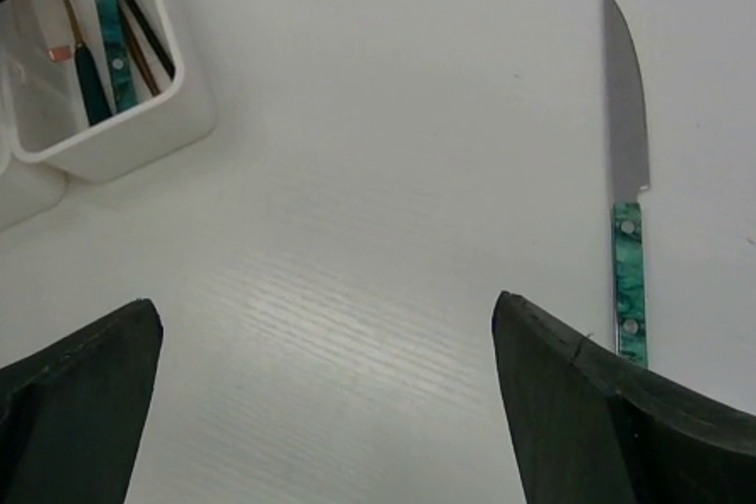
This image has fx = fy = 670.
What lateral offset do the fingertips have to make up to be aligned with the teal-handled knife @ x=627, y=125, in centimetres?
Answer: 14.2cm right
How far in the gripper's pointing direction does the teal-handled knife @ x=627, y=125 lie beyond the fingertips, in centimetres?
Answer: about 16.5cm
